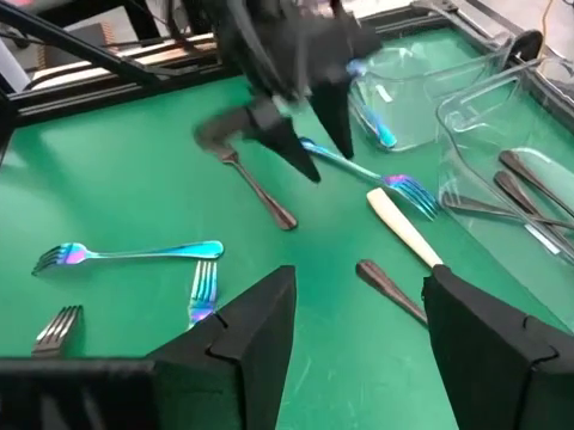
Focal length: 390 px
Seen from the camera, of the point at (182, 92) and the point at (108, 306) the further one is the point at (182, 92).
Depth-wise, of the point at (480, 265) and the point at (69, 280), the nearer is the point at (480, 265).
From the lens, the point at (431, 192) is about 0.415 meters away.
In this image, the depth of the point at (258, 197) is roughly 0.452 meters.
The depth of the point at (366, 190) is 0.434 meters.
